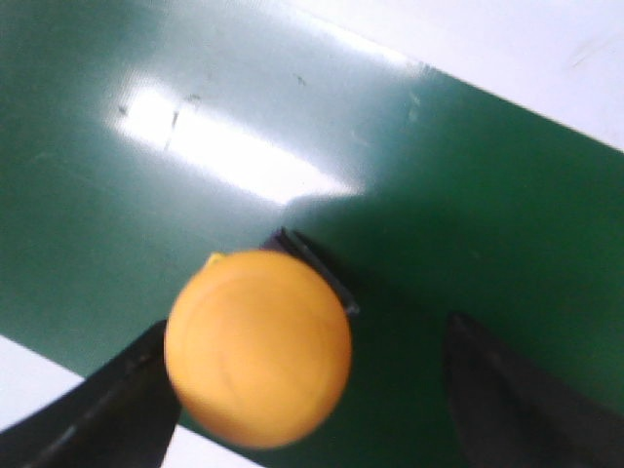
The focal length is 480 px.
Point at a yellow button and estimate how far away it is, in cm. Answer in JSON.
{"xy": [258, 336], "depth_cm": 8.4}
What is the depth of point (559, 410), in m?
0.074
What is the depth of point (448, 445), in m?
0.168
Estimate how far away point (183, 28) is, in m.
0.172
